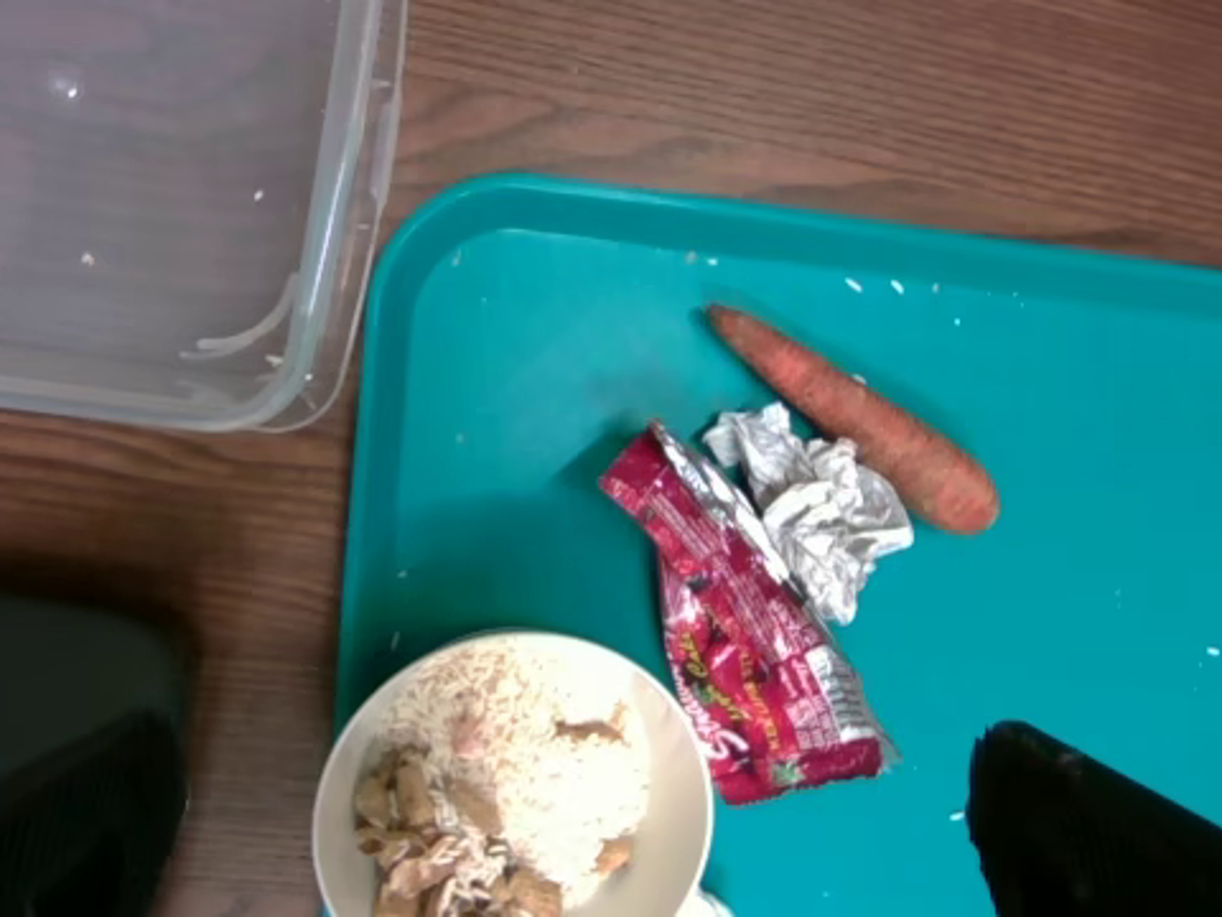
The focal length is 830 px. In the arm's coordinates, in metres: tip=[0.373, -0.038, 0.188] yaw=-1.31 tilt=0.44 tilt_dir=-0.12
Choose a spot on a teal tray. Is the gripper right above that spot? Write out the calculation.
Teal tray: pixel (1095, 365)
Going straight down, the gripper lands at: (478, 534)
Offset right in the picture ≈ 0.238 m
Offset up in the picture ≈ 0.064 m
Picture right, in the arm's axes = (cos(yaw), sin(yaw)) = (cos(-1.31), sin(-1.31)) = (0.258, -0.966)
Picture up, in the arm's axes = (-sin(yaw), cos(yaw)) = (0.966, 0.258)
Move = offset right · picture right + offset up · picture up = 0.238 · (0.258, -0.966) + 0.064 · (0.966, 0.258) = (0.123, -0.213) m
New position = tip + move = (0.373, -0.038) + (0.123, -0.213) = (0.496, -0.251) m
Distance to move = √(0.123² + (-0.213)²) = 0.246 m
Lined up (within 0.02 m)? 0.246 ≥ 0.02, so no
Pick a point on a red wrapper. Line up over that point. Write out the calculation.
Red wrapper: pixel (767, 683)
Going straight down, the gripper lands at: (478, 534)
Offset right in the picture ≈ 0.093 m
Offset up in the picture ≈ -0.047 m
Picture right, in the arm's axes = (cos(yaw), sin(yaw)) = (cos(-1.31), sin(-1.31)) = (0.258, -0.966)
Picture up, in the arm's axes = (-sin(yaw), cos(yaw)) = (0.966, 0.258)
Move = offset right · picture right + offset up · picture up = 0.093 · (0.258, -0.966) + (-0.047) · (0.966, 0.258) = (-0.021, -0.102) m
New position = tip + move = (0.373, -0.038) + (-0.021, -0.102) = (0.352, -0.140) m
Distance to move = √((-0.021)² + (-0.102)²) = 0.104 m
Already lined up (within 0.02 m)? 0.104 ≥ 0.02, so no
